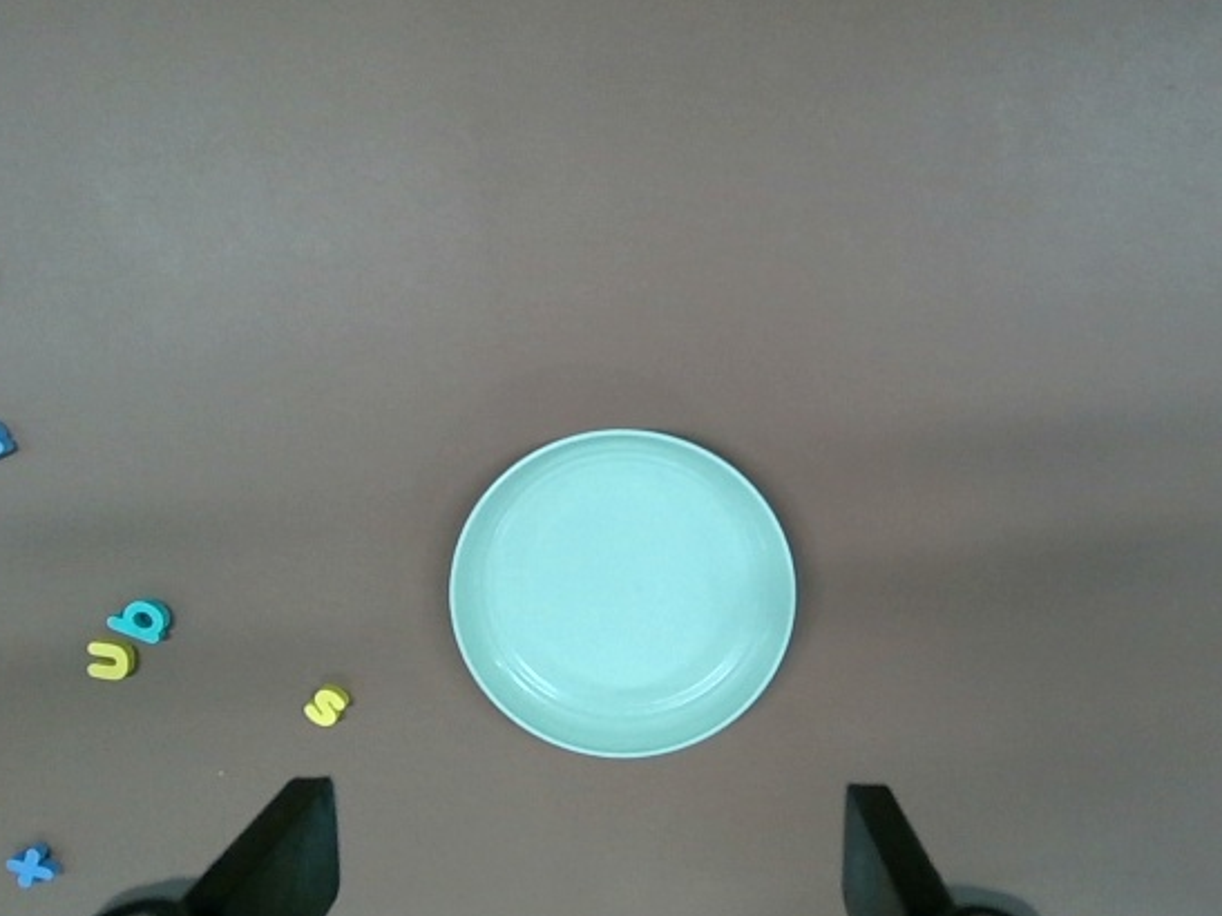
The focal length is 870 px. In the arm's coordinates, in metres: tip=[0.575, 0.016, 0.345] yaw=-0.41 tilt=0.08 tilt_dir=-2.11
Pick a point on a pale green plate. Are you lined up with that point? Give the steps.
Pale green plate: at (622, 595)
Going straight down, the gripper lands at: (636, 478)
Error right in the image ≈ -0.011 m
Error up in the image ≈ -0.071 m
Image right, in the arm's axes = (cos(yaw), sin(yaw)) = (cos(-0.41), sin(-0.41)) = (0.917, -0.399)
Image up, in the arm's axes = (-sin(yaw), cos(yaw)) = (0.399, 0.917)
Move = error right × image right + error up × image up = -0.011 × (0.917, -0.399) + (-0.071) × (0.399, 0.917) = (-0.038, -0.061) m
Target = tip + move = (0.575, 0.016) + (-0.038, -0.061) = (0.537, -0.045) m
Length of the move = √((-0.038)² + (-0.061)²) = 0.072 m
Lined up (within 0.02 m)? 0.072 ≥ 0.02, so no
